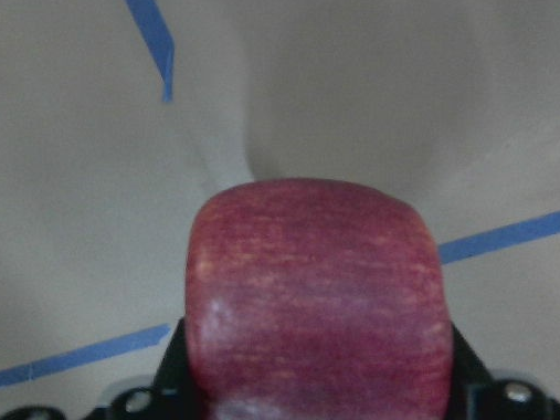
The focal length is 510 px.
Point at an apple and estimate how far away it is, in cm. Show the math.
Position in the image: (317, 314)
Edges: (186, 299), (444, 299)
Apparent size = 444 - 186 = 258 px
True size ≈ 6.5 cm
Depth = focal length * true size / apparent size = 510 * 6.5 / 258 = 12.8 cm
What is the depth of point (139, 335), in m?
0.242
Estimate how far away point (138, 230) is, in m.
0.219
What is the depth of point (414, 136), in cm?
19.1
